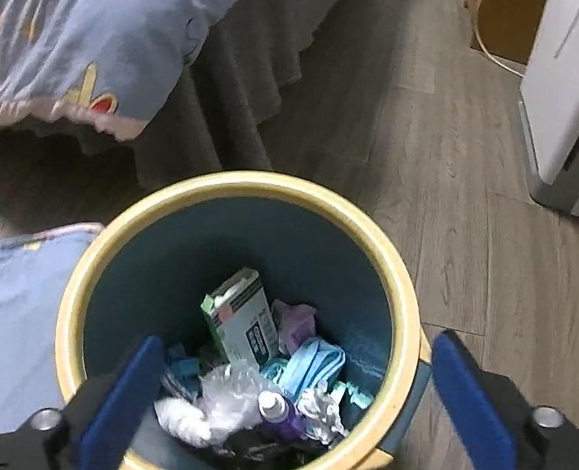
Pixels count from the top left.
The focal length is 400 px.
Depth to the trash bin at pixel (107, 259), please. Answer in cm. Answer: 30.1 centimetres
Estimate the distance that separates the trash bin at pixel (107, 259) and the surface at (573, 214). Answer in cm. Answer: 80.5 centimetres
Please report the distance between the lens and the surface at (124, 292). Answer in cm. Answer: 32.7 centimetres
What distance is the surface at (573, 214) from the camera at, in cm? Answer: 65.6 centimetres
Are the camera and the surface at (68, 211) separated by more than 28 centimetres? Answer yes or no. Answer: yes
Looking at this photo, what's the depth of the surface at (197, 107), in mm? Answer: 441 millimetres
